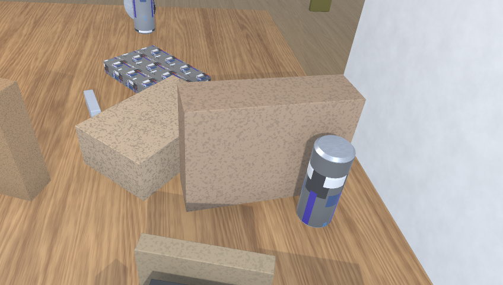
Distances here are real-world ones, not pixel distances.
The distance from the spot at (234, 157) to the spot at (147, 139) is 13.7 cm.
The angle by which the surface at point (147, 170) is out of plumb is 0°.
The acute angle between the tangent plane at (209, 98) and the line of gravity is 90°.
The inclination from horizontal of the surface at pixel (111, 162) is 90°.
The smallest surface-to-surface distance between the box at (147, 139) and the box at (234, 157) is 1.0 cm.
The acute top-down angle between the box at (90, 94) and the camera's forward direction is 33°.
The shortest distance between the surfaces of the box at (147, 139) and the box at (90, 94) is 6.1 cm.
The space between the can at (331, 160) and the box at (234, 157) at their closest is 1.4 cm.
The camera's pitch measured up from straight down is 51°.
